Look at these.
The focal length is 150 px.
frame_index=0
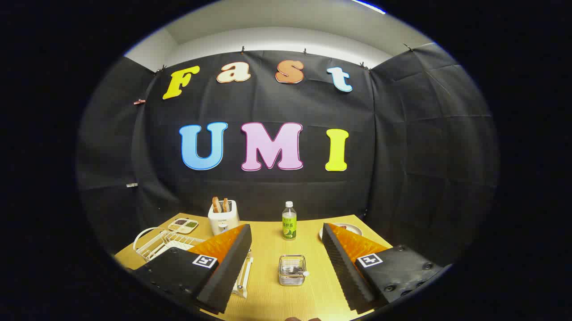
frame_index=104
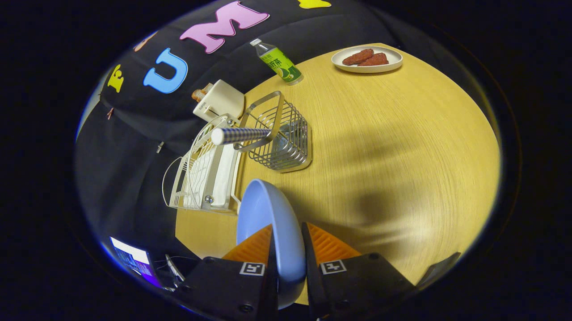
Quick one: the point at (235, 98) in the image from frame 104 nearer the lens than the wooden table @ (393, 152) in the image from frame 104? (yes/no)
no
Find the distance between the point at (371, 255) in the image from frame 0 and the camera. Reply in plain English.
The depth is 6.4 centimetres.
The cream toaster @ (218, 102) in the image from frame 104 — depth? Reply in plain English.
It's roughly 38.0 centimetres from the lens.
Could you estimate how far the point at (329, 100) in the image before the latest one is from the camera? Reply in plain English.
Close to 84.4 centimetres.
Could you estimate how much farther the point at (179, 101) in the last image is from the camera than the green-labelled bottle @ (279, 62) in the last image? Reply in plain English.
29.6 centimetres, approximately.
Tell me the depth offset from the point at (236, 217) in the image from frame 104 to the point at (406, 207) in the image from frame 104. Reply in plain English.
Close to -14.5 centimetres.
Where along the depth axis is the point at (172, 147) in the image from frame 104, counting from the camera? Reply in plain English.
I'd say 87.7 centimetres.
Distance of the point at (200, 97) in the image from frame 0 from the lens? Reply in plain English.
About 70.3 centimetres from the camera.
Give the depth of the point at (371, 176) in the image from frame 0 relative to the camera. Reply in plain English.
Close to 95.1 centimetres.
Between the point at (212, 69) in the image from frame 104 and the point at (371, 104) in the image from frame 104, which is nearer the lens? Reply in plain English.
The point at (371, 104) in the image from frame 104 is in front.
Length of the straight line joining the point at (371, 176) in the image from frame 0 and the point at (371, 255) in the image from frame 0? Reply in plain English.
Just about 104.0 centimetres.
